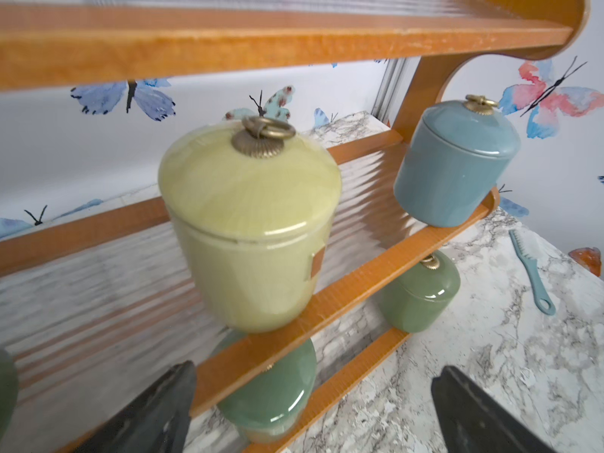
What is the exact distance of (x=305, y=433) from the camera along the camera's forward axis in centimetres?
25.4

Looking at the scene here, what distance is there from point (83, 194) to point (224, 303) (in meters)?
0.359

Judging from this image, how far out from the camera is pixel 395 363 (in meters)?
0.306

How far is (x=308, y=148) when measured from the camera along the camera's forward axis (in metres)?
0.118

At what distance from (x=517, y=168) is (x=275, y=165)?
64.6cm

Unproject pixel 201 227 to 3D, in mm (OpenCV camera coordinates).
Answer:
(-35, 0, 91)

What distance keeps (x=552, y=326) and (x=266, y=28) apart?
531 mm

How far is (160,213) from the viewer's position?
0.194 m

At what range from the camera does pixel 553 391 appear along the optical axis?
0.313 m

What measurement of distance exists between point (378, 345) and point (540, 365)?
0.803 feet

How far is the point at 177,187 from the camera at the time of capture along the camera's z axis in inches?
3.83

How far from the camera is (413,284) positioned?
254mm

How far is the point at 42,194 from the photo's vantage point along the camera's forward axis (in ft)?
1.088

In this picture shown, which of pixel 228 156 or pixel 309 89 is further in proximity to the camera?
pixel 309 89

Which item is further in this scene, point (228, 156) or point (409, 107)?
point (409, 107)

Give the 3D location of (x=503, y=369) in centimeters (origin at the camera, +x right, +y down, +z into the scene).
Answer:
(26.7, 17.6, 32.1)

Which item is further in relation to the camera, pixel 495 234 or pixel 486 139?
pixel 495 234
